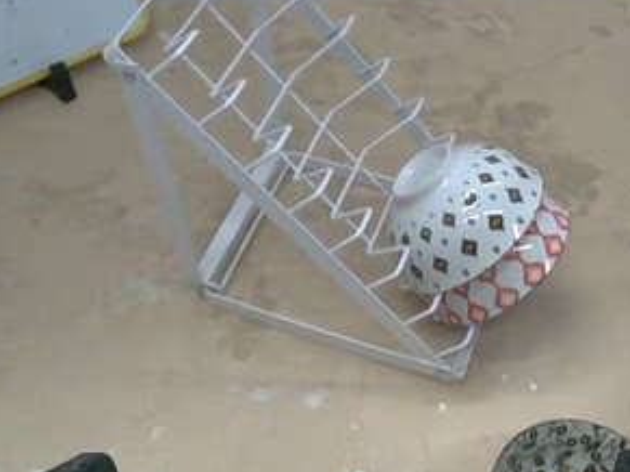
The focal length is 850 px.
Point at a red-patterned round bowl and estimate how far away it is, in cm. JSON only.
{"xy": [488, 295], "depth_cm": 55.3}
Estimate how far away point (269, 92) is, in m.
0.750
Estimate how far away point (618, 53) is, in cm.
86.9
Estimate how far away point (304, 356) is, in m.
0.599
